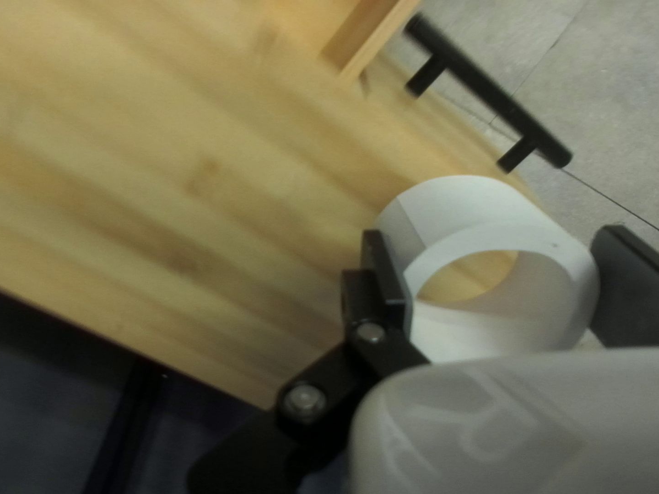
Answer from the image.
Can you tell how far pixel x=349, y=330 is from the camera? Answer: 4.5 inches
What depth would a depth sensor at the camera report for pixel x=96, y=265? Answer: 9.4 inches
Estimate the camera's range to pixel x=351, y=44. Answer: 8.1 inches
I'd like the distance from the camera to pixel x=49, y=439. Answer: 16.5 inches
Please estimate how far pixel x=47, y=240 lies from pixel x=49, y=439. Answer: 11.0 inches
Calculate the distance from pixel x=537, y=106 to pixel x=405, y=422. Answer: 13.8 inches
Check the photo: how much farther is pixel x=537, y=106 than pixel x=47, y=240? Answer: 5.4 inches
camera to pixel x=405, y=422 distance pls Answer: 2.9 inches
